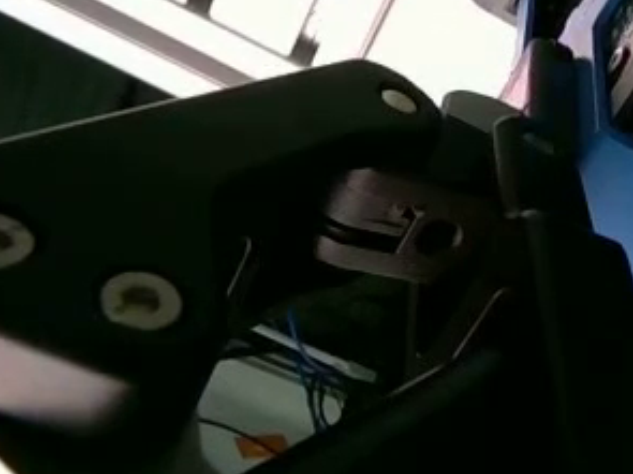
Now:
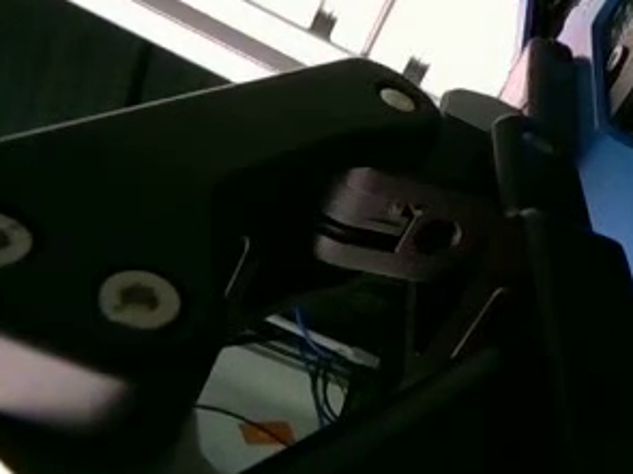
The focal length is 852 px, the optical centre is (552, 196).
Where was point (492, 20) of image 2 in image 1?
[487, 49]
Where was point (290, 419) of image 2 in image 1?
[286, 431]
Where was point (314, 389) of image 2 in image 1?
[310, 401]
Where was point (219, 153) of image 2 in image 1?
on the gripper
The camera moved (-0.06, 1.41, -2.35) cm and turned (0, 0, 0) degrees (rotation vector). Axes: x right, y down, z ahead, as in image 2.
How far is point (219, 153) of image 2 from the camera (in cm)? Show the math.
In image 1: it moves with the camera, so can't triangulate
Estimated depth: about 8.8 cm
